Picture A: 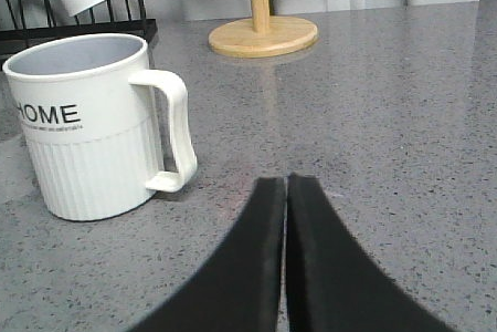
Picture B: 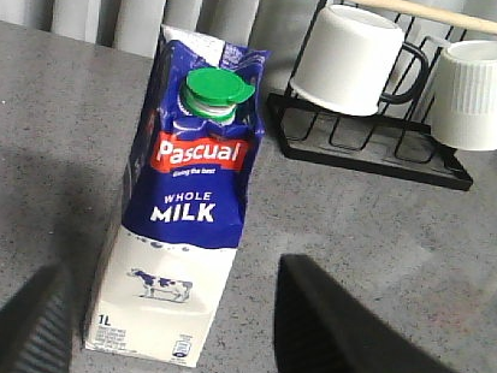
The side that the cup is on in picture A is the left.
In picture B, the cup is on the right.
